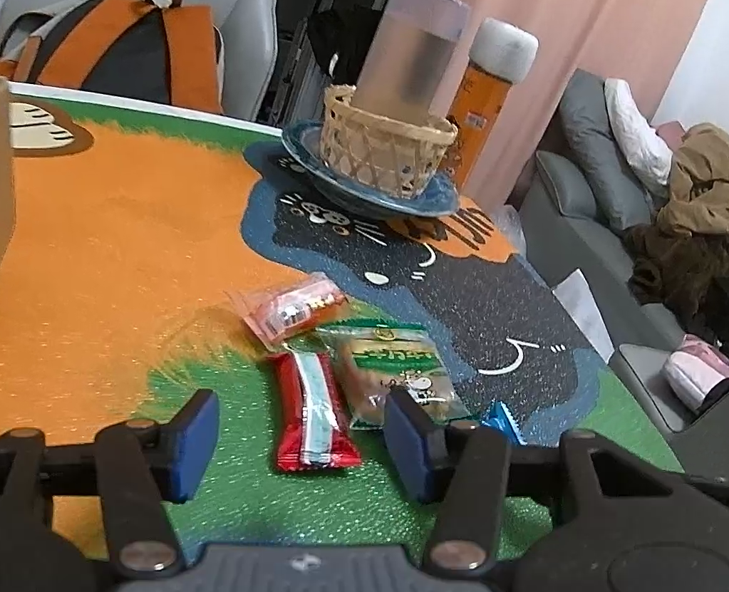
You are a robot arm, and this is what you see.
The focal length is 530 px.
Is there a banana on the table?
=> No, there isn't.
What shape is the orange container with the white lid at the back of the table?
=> It is a tall cylinder.
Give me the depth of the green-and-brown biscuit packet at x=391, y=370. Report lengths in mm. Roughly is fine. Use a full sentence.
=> The photo places the green-and-brown biscuit packet at x=391, y=370 at a depth of 247mm.
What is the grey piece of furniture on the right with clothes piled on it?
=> A sofa.
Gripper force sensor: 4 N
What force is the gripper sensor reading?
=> 4 N
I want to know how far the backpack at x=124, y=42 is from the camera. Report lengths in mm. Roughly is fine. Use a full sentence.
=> The estimated depth of the backpack at x=124, y=42 from the camera is 625mm.
